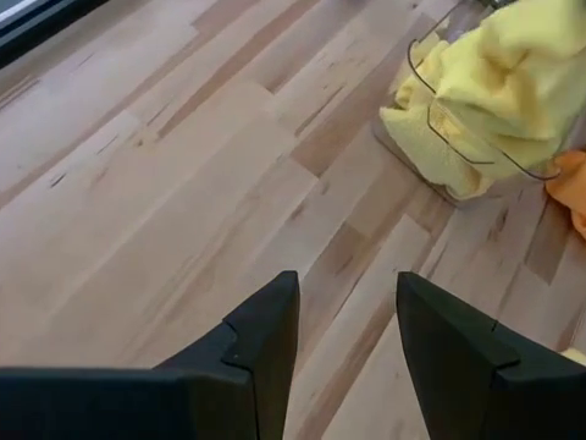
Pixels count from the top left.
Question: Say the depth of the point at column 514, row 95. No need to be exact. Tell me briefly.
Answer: Roughly 33 cm.

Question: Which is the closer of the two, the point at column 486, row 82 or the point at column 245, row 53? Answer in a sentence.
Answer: That would be the point at column 486, row 82.

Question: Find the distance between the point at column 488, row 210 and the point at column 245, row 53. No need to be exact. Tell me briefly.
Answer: Estimated: 31 cm.

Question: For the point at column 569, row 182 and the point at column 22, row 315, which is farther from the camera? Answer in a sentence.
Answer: The point at column 569, row 182 is farther.

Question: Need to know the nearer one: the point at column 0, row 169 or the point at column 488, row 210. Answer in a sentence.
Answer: The point at column 0, row 169 is closer.

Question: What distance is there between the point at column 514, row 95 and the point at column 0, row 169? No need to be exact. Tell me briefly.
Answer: Looks like 43 cm.

